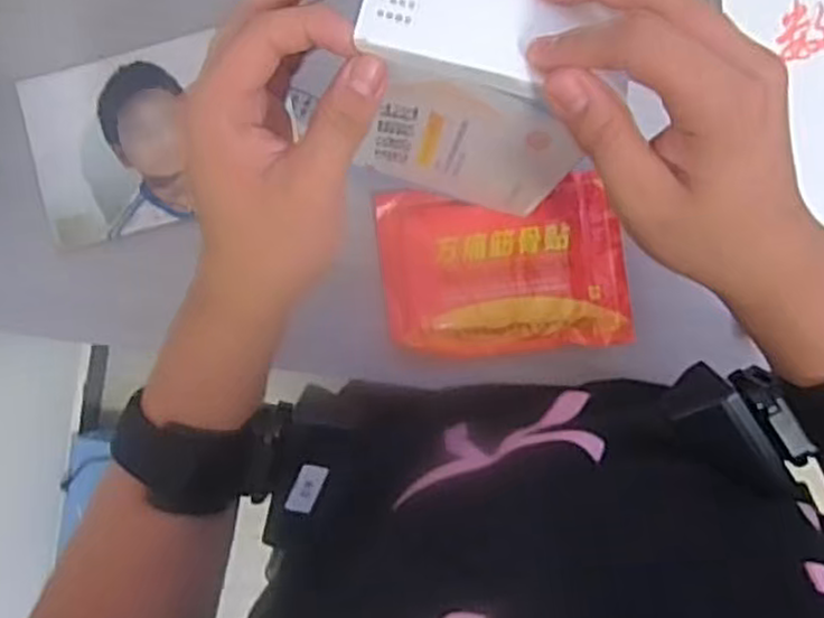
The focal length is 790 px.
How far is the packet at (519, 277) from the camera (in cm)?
44.8
